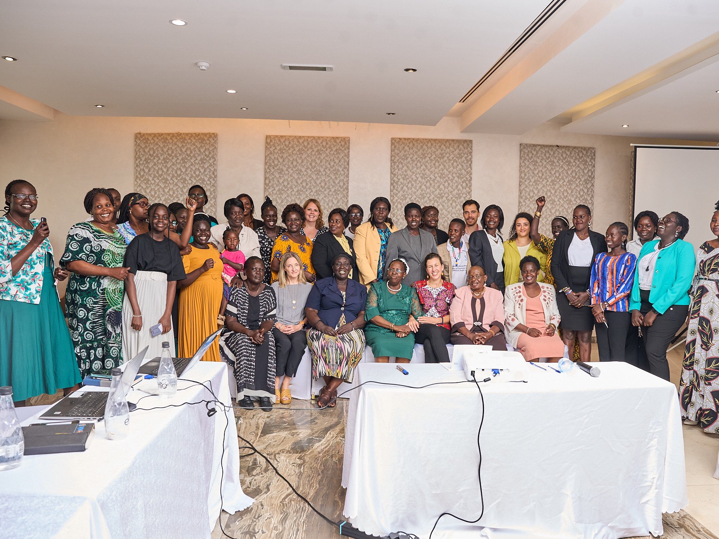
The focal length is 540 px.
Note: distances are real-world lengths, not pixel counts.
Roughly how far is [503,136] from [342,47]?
449 cm

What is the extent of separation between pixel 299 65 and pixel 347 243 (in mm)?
1731

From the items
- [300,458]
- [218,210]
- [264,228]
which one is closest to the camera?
[300,458]

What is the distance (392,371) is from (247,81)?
3661mm

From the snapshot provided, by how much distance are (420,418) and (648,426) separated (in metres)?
1.14

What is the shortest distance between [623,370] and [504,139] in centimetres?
587

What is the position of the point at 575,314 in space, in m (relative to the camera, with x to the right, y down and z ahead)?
(2.07, 0.44, 5.16)

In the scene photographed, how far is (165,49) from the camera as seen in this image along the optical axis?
448 cm

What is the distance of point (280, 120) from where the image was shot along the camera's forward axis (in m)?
8.00

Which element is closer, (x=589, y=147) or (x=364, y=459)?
(x=364, y=459)

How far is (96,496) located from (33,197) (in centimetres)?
277

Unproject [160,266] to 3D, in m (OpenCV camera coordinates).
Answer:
(-1.52, -0.02, 4.19)

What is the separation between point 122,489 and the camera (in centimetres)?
161

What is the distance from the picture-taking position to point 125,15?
3819 millimetres

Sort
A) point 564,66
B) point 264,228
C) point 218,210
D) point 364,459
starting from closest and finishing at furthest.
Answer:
point 364,459
point 564,66
point 264,228
point 218,210

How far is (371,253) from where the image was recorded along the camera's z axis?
5.49 m

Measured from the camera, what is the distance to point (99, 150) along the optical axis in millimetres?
7944

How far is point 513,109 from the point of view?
6390 mm

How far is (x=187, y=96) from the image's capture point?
6.00 m

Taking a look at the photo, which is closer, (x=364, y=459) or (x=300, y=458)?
(x=364, y=459)

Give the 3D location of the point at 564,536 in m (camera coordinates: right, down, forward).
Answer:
(1.00, 1.30, 2.61)

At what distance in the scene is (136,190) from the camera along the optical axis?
8.00m
